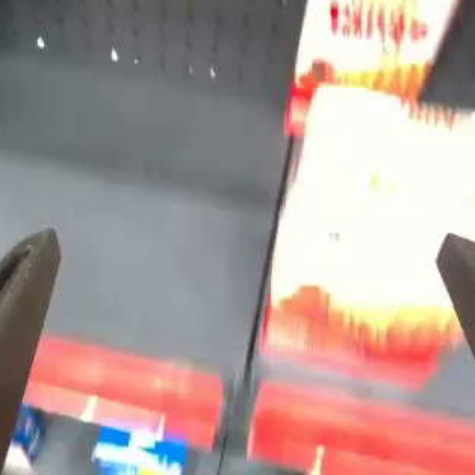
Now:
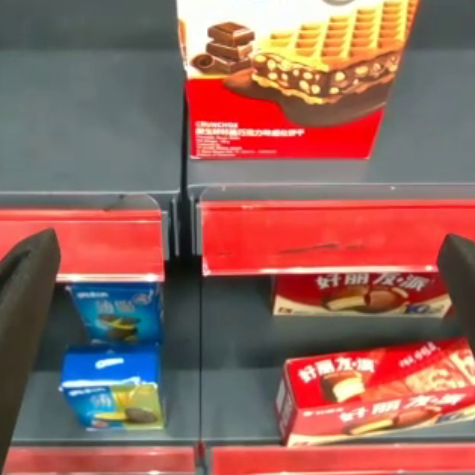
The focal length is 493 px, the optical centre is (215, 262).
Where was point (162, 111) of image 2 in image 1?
[242, 281]
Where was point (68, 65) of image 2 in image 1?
[169, 208]
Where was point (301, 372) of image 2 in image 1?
out of view
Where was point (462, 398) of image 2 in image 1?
out of view
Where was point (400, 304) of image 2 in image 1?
hidden
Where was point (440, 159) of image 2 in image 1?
out of view
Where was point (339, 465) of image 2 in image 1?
out of view
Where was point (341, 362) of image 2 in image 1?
out of view
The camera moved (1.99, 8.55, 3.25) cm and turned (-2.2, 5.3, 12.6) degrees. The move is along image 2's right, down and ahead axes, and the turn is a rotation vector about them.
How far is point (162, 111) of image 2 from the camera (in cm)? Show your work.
Same point in image 1: (242, 281)
Lens distortion: small
Without the rotation = (242, 281) rotated by (2.2, -5.3, -12.6) degrees = (198, 261)
Parallax in y = 261 - 111 = 150 px
Pixels from centre = 261 - 262 = -1 px
Depth = (focal length * move down - pixels from centre * move ahead) / parallax = (493 * 8.55 - (-1) * 3.25) / 150 = (4215.15 - (-3.25)) / 150 = 4218.4 / 150 = 28.1 cm
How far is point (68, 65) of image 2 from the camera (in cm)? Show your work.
Same point in image 1: (169, 208)
Lens distortion: small
Without the rotation = (169, 208) rotated by (2.2, -5.3, -12.6) degrees = (109, 205)
Parallax in y = 205 - 65 = 140 px
Pixels from centre = 205 - 262 = -57 px
Depth = (focal length * move down - pixels from centre * move ahead) / parallax = (493 * 8.55 - (-57) * 3.25) / 140 = (4215.15 - (-185.25)) / 140 = 4400.4 / 140 = 31.4 cm
